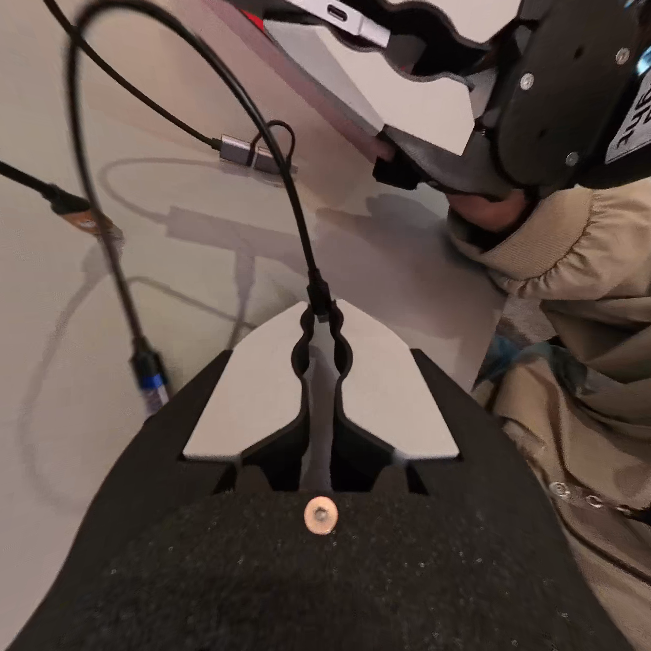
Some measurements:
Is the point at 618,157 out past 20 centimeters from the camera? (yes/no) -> No
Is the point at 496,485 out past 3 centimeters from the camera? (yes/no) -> Yes
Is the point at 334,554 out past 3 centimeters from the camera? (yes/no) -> Yes
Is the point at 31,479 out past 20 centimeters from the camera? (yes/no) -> No
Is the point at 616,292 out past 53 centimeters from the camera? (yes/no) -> No
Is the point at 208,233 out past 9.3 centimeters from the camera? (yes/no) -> Yes
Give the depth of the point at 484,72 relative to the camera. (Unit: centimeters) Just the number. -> 13.0
